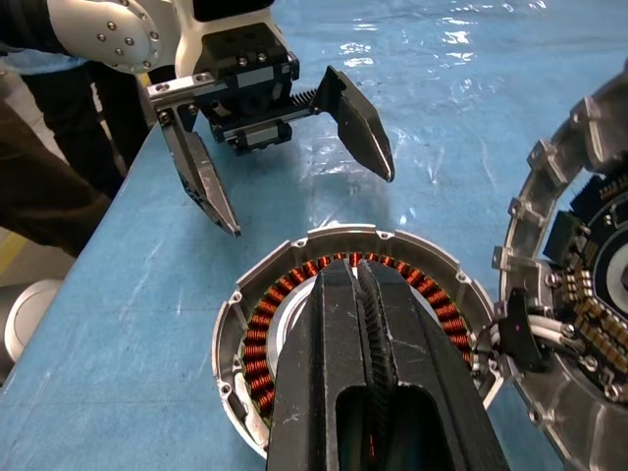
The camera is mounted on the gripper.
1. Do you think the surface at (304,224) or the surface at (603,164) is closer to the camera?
the surface at (603,164)
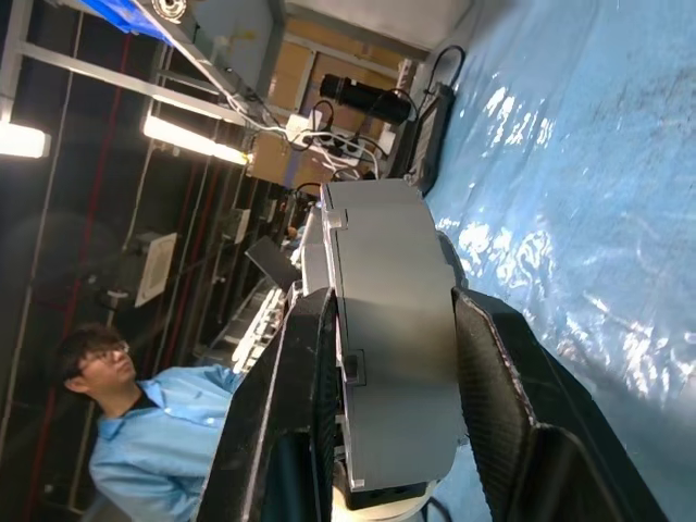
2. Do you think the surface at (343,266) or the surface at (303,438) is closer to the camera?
the surface at (303,438)
